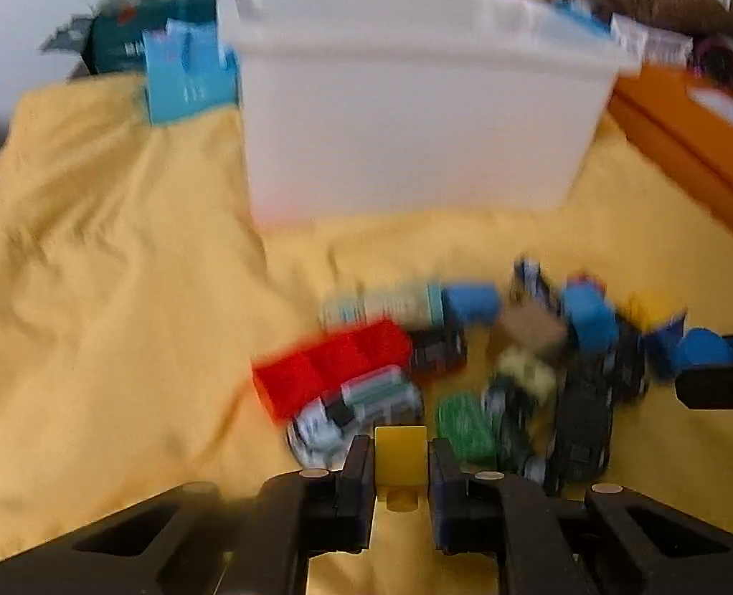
the small yellow block at (399, 452) or the white bin at (415, 107) in front	small yellow block
the yellow cloth at (100, 337) distance from viewpoint (cm)	26.3
the point at (181, 16) camera depth (cm)	52.7
the point at (100, 144)–the point at (729, 274) distance (cm)	52.4
the point at (100, 144) distance from lens (cm)	39.3
the point at (13, 299) depth from viewpoint (cm)	26.4
estimated depth of the point at (622, 591) (cm)	6.7
